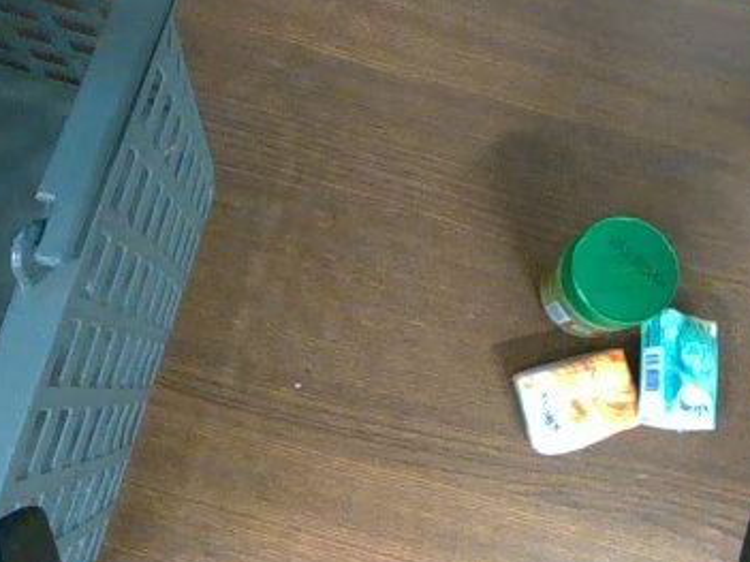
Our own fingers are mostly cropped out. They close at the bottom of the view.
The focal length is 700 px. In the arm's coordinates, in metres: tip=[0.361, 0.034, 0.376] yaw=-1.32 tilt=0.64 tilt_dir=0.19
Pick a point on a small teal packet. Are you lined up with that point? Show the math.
Small teal packet: pixel (676, 389)
Spot straight below the gripper: (376, 450)
Offset right in the image ≈ 0.195 m
Offset up in the image ≈ 0.041 m
Image right, in the arm's axes = (cos(yaw), sin(yaw)) = (cos(-1.32), sin(-1.32)) = (0.248, -0.969)
Image up, in the arm's axes = (-sin(yaw), cos(yaw)) = (0.969, 0.248)
Move = offset right × image right + offset up × image up = 0.195 × (0.248, -0.969) + 0.041 × (0.969, 0.248) = (0.088, -0.179) m
Target = tip + move = (0.361, 0.034) + (0.088, -0.179) = (0.449, -0.145) m
Distance to move = √(0.088² + (-0.179)²) = 0.199 m
Lined up (within 0.02 m)? 0.199 ≥ 0.02, so no
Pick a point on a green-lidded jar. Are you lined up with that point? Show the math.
Green-lidded jar: pixel (610, 285)
Spot straight below the gripper: (376, 450)
Offset right in the image ≈ 0.138 m
Offset up in the image ≈ 0.101 m
Image right, in the arm's axes = (cos(yaw), sin(yaw)) = (cos(-1.32), sin(-1.32)) = (0.248, -0.969)
Image up, in the arm's axes = (-sin(yaw), cos(yaw)) = (0.969, 0.248)
Move = offset right × image right + offset up × image up = 0.138 × (0.248, -0.969) + 0.101 × (0.969, 0.248) = (0.132, -0.109) m
Target = tip + move = (0.361, 0.034) + (0.132, -0.109) = (0.493, -0.075) m
Distance to move = √(0.132² + (-0.109)²) = 0.171 m
Lined up (within 0.02 m)? 0.171 ≥ 0.02, so no
